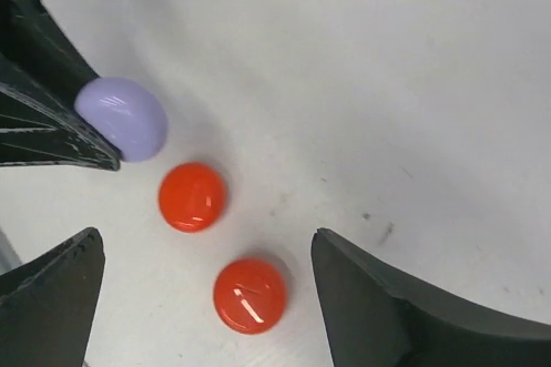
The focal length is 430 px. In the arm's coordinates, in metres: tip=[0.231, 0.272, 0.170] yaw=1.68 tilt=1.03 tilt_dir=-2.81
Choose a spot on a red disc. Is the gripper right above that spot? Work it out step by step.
Red disc: pixel (251, 288)
Going straight down, the gripper lands at: (289, 235)
Gap right in the image ≈ -0.022 m
Gap up in the image ≈ -0.034 m
Image right, in the arm's axes = (cos(yaw), sin(yaw)) = (cos(1.68), sin(1.68)) = (-0.109, 0.994)
Image up, in the arm's axes = (-sin(yaw), cos(yaw)) = (-0.994, -0.109)
Move = gap right × image right + gap up × image up = -0.022 × (-0.109, 0.994) + (-0.034) × (-0.994, -0.109) = (0.036, -0.018) m
Target = tip + move = (0.231, 0.272) + (0.036, -0.018) = (0.267, 0.254) m
Distance to move = √(0.036² + (-0.018)²) = 0.040 m
Lined up (within 0.02 m)? 0.040 ≥ 0.02, so no
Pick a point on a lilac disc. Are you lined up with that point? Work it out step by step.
Lilac disc: pixel (128, 115)
Going straight down, the gripper lands at: (289, 235)
Gap right in the image ≈ -0.058 m
Gap up in the image ≈ 0.059 m
Image right, in the arm's axes = (cos(yaw), sin(yaw)) = (cos(1.68), sin(1.68)) = (-0.109, 0.994)
Image up, in the arm's axes = (-sin(yaw), cos(yaw)) = (-0.994, -0.109)
Move = gap right × image right + gap up × image up = -0.058 × (-0.109, 0.994) + 0.059 × (-0.994, -0.109) = (-0.052, -0.064) m
Target = tip + move = (0.231, 0.272) + (-0.052, -0.064) = (0.179, 0.208) m
Distance to move = √((-0.052)² + (-0.064)²) = 0.082 m
Lined up (within 0.02 m)? 0.082 ≥ 0.02, so no
